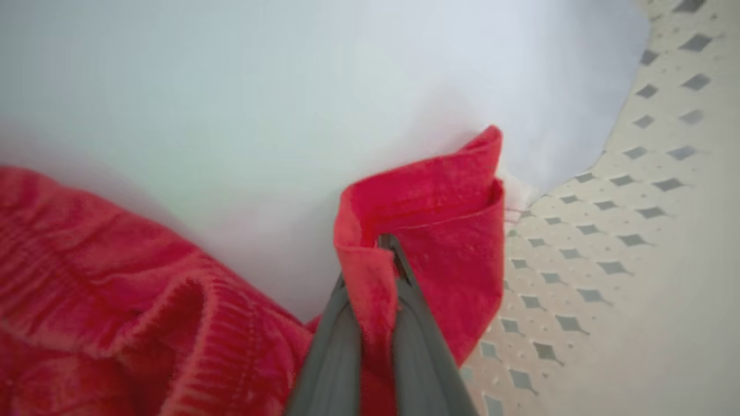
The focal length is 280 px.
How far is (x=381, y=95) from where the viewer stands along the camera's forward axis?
4.12 inches

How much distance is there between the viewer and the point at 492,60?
117mm

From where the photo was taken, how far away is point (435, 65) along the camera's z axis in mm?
109

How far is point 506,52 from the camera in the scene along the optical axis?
0.385ft

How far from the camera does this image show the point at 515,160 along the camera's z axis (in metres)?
0.131

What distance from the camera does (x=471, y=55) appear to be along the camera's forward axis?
0.113 meters

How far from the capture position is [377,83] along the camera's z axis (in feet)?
0.336

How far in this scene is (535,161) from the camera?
0.132 m

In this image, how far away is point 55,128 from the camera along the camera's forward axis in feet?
0.245
